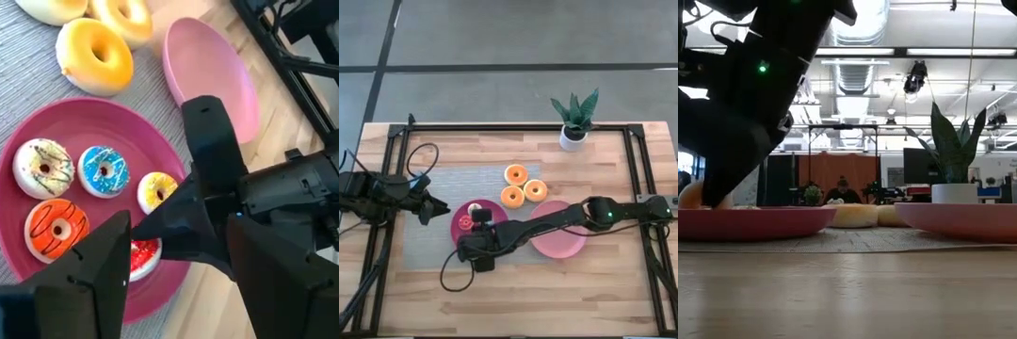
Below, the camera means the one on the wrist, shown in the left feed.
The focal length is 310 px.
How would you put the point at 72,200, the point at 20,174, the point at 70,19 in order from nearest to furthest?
the point at 20,174, the point at 72,200, the point at 70,19

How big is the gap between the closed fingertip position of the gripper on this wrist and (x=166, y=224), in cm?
12.3

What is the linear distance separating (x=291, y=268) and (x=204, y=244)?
175 millimetres

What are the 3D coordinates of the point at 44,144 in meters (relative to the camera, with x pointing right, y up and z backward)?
(-0.100, 0.020, -0.238)

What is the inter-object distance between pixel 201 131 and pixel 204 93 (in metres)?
0.29

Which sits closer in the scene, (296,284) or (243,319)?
(296,284)

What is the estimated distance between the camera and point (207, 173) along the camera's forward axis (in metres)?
0.19

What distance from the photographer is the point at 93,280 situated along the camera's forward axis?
0.06 metres

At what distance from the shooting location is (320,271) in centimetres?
6.7

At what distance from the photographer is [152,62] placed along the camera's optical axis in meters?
0.40

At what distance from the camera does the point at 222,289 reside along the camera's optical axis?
360 mm

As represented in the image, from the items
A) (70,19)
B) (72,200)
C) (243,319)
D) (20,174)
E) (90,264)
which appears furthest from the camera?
(243,319)

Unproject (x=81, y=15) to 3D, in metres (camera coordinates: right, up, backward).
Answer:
(-0.092, 0.159, -0.311)

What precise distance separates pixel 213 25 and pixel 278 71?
0.21 meters

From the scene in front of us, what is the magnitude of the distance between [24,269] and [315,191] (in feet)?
0.67

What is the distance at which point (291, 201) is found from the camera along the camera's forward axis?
20.6 centimetres

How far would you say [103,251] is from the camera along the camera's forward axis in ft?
0.24

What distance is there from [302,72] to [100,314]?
757mm

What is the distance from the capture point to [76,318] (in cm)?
4.9

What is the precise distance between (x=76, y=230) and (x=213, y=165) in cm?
12.4

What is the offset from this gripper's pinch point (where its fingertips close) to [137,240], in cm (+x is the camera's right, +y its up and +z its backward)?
(-3.2, -3.7, -13.5)

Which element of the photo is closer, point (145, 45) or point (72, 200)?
point (72, 200)

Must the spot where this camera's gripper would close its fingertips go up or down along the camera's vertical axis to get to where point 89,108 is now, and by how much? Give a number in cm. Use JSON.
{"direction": "up", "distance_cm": 7.7}

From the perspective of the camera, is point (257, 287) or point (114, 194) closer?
point (257, 287)

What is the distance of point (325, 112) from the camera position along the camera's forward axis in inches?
29.10

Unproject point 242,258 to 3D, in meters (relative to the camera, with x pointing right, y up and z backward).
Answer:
(0.022, -0.027, -0.094)

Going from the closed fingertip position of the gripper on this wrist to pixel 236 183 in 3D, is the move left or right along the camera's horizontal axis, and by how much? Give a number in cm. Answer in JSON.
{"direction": "right", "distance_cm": 4.2}
